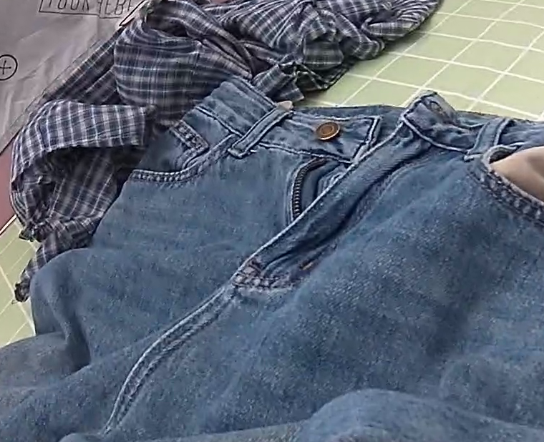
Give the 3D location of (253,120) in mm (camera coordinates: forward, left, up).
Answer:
(375, 14, 72)

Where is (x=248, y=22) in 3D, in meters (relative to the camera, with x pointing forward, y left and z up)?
(0.418, 0.022, 0.164)

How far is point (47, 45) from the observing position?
0.521 m

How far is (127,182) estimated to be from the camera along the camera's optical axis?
374mm

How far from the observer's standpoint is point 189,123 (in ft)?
1.271

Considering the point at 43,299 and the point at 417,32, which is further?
the point at 417,32

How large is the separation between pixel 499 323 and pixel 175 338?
14.2 centimetres

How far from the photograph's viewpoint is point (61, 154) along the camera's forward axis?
36.9cm

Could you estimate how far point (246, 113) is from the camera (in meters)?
0.378

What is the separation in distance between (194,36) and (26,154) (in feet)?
0.492

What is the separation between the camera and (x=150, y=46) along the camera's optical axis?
14.83 inches

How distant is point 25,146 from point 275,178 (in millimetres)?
180

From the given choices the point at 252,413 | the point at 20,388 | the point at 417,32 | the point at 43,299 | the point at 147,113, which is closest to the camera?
the point at 252,413

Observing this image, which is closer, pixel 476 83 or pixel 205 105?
pixel 476 83

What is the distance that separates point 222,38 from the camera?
395 millimetres

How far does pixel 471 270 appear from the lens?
0.664 ft

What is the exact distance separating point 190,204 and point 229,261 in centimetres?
7.5

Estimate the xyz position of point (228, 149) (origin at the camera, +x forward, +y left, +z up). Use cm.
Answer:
(36.2, 3.0, 4.9)

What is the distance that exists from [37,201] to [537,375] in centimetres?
36.3

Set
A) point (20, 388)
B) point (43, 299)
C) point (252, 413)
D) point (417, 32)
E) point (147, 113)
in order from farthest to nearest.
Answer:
point (417, 32) → point (147, 113) → point (43, 299) → point (20, 388) → point (252, 413)

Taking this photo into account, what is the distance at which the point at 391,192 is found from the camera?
256 millimetres

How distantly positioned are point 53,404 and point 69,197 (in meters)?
0.185

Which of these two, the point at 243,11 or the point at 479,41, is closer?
the point at 479,41
